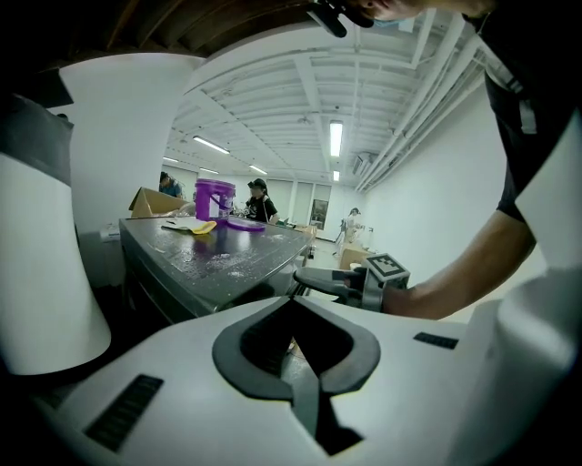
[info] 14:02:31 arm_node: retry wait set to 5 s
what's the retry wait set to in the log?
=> the retry wait is set to 5 s.
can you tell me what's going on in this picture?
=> it's a wide fisheye view of a white room with exposed ceiling beams and pipes, where a few people are around and a dark table has a bucket and a cardboard box on it.
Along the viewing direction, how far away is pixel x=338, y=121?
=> 1.55 m
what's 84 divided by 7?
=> it's 12
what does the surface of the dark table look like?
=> shiny, with whitish specks and smudges
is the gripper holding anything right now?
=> it doesn't look like it's holding anything clearly visible.
